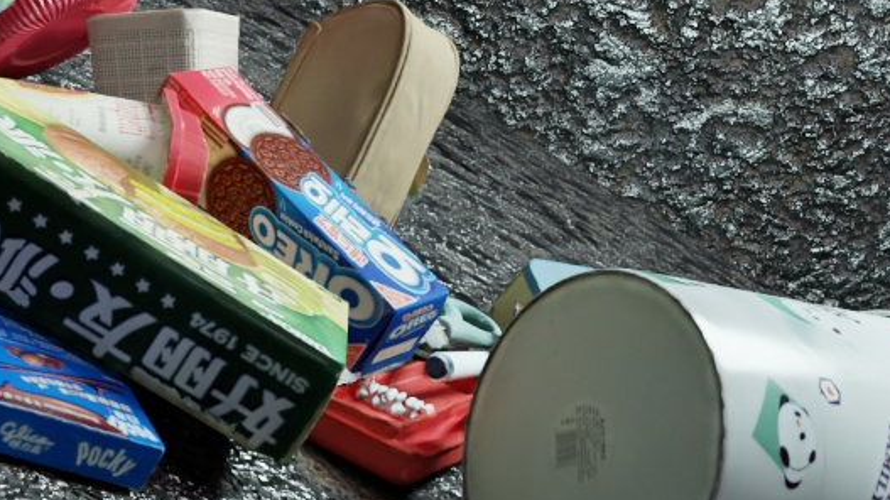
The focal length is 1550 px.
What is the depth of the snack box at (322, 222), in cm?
90.3
